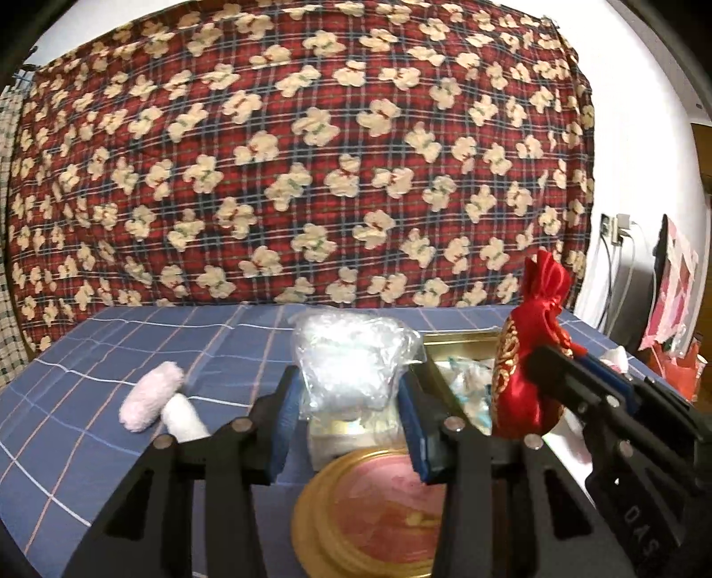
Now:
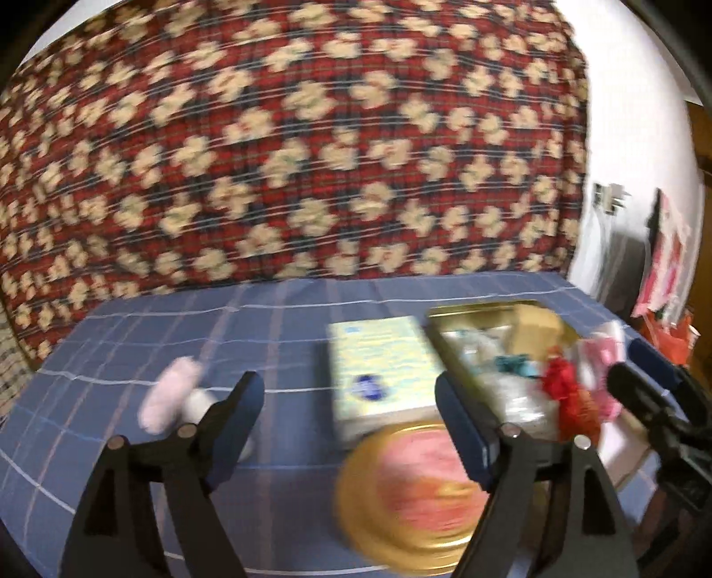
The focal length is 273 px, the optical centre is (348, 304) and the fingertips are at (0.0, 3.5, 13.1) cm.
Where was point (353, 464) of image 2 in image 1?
[315, 485]
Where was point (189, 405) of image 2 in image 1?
[170, 409]
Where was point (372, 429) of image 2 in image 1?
[345, 451]
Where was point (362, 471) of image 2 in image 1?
[323, 493]
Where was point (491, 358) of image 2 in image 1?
[480, 387]
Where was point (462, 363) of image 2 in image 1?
[452, 392]
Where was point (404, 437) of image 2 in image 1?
[372, 461]
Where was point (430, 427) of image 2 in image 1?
[402, 453]
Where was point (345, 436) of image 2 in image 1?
[318, 456]
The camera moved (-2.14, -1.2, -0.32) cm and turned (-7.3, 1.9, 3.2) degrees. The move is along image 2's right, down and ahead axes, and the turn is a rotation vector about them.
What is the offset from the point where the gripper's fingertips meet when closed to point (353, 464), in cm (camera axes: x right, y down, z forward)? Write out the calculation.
Match in image 1: (315, 485)
Lens distortion: too large to triangulate
Depth ≈ 15.4 cm
Right of the camera ≈ 0.3 cm
Down from the camera ≈ 10.4 cm
From the fingertips = (right, down, depth) − fingertips = (0.3, 10.4, 15.4) − (0.0, 3.5, 13.1) = (0.3, 6.9, 2.3) cm
Between the fingers? no
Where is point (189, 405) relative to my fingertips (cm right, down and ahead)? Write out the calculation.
Match in image 1: (170, 409)
Lens distortion: too large to triangulate
Depth ≈ 20.0 cm
Right of the camera ≈ -14.1 cm
Down from the camera ≈ 9.0 cm
From the fingertips = (right, down, depth) − fingertips = (-14.1, 9.0, 20.0) − (0.0, 3.5, 13.1) = (-14.1, 5.5, 6.9) cm
Between the fingers? no
